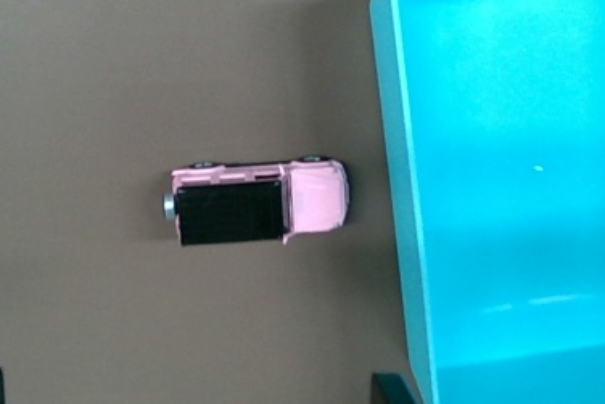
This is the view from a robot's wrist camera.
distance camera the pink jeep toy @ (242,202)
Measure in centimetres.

around 42.1cm

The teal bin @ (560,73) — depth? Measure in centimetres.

around 45.3cm

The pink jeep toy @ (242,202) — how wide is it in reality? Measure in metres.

around 0.053m

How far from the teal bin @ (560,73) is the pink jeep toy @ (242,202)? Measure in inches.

around 10.0in

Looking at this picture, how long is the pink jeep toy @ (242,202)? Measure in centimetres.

around 12.9cm

